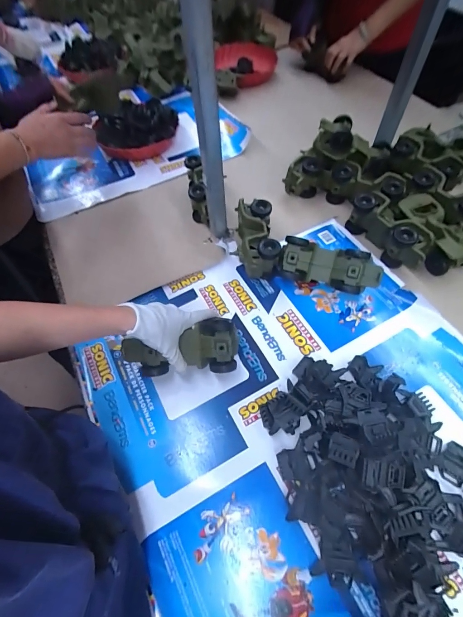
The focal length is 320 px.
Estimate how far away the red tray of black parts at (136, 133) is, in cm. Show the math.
Edge pixels: (94, 125), (178, 125)
Physical size ≈ 23.7 cm
Size in pixels = 178 − 94 = 84 px
Depth = focal length × physical size ÷ size in pixels = 320 × 23.7 ÷ 84 = 90.3 cm
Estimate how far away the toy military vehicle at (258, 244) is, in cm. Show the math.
Edge pixels: (255, 199), (261, 278)
Physical size ≈ 16.7 cm
Size in pixels = √((261 − 255)² + (278 − 199)²) = 79 px
Depth = focal length × physical size ÷ size in pixels = 320 × 16.7 ÷ 79 = 67.6 cm
